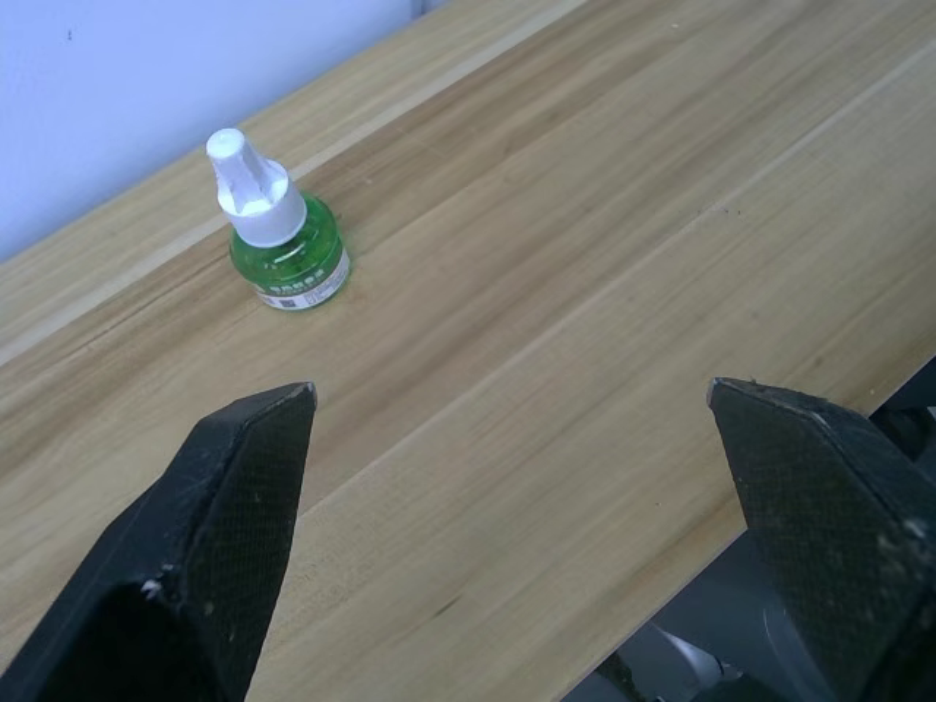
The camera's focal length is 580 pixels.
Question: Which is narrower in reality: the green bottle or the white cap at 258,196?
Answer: the white cap

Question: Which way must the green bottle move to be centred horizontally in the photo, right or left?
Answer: right

